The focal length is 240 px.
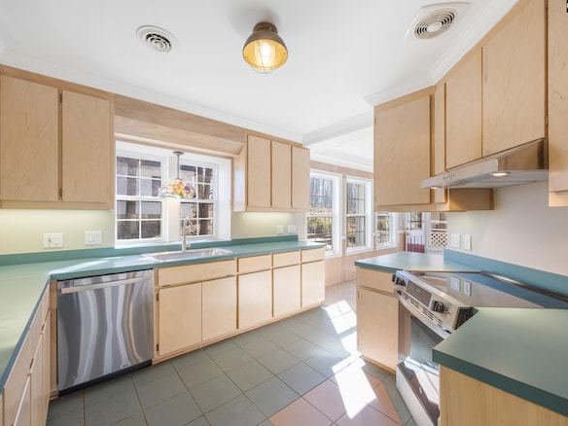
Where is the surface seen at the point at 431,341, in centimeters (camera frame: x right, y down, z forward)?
(87, 76, 147)

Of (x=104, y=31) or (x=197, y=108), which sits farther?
(x=197, y=108)

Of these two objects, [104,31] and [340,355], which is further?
[340,355]

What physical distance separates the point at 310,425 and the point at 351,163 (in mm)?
4146

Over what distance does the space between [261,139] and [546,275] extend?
2776mm

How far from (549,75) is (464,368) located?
129 cm

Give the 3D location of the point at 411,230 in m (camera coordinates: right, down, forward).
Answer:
(3.34, 0.44, 6.49)

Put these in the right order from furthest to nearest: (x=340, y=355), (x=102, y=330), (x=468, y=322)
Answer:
(x=340, y=355) > (x=102, y=330) > (x=468, y=322)

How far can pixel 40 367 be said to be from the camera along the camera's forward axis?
4.17ft

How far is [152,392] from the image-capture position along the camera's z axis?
180 cm

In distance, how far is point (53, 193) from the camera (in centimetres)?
184

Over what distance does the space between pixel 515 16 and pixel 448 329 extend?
161cm

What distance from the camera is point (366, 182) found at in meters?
5.38

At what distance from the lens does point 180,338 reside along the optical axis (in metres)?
2.23

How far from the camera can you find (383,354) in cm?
207

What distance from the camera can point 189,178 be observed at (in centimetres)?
312

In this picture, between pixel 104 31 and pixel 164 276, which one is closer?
pixel 104 31

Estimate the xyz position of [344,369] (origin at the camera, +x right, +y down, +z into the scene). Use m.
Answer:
(0.52, 1.33, 2.11)

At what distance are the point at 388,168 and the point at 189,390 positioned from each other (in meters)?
2.47

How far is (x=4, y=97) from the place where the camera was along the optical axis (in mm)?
1671

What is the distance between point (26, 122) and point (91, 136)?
0.38 metres

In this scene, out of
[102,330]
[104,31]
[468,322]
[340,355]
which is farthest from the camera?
[340,355]

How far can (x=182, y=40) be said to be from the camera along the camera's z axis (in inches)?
63.7
